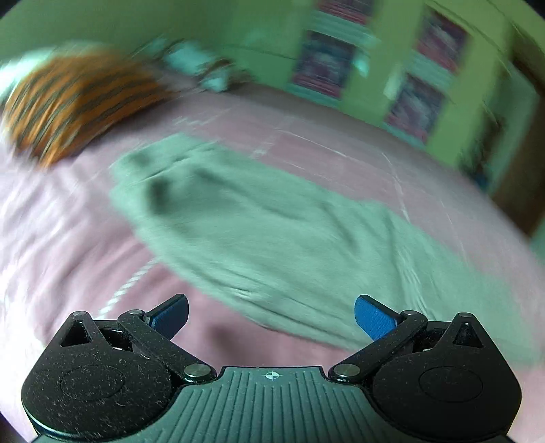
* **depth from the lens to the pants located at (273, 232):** 218 mm.
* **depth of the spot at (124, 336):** 79 mm.
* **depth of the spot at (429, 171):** 732 mm.
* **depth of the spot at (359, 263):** 224 mm.
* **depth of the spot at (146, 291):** 143 mm.
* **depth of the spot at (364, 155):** 546 mm.
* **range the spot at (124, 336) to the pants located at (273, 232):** 155 mm.
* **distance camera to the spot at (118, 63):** 324 mm.
